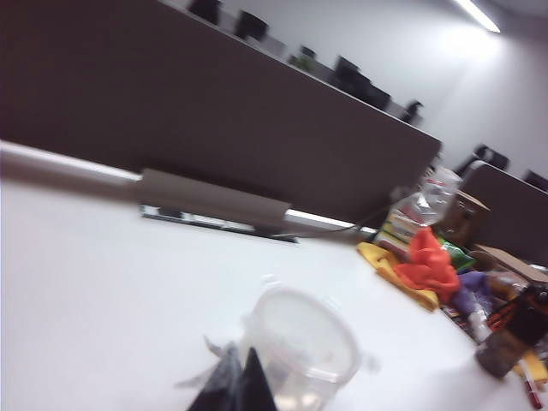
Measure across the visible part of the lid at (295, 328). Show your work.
True span: about 15.2 cm
Opposite edges: (255, 305), (358, 365)
Span in the image = sqrt((358 - 255)^2 + (365 - 305)^2) = 119 px
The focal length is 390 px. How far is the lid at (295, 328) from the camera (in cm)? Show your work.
Depth = focal length * true span / span in the image = 390 * 15.2 / 119 = 49.8 cm
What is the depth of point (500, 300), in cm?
105.8
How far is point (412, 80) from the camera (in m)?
4.132
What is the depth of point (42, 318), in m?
0.444
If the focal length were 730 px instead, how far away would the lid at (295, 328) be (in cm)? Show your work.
Depth = focal length * true span / span in the image = 730 * 15.2 / 119 = 93.2 cm
